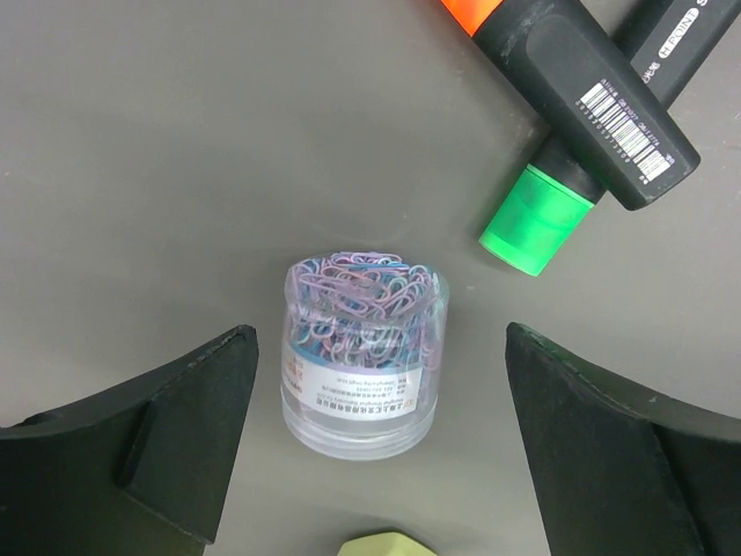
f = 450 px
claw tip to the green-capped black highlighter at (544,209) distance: 7.1 cm
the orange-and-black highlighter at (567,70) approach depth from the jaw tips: 4.7 cm
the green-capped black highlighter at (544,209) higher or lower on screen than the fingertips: Higher
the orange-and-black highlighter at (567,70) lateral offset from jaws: Right by 5.3 cm
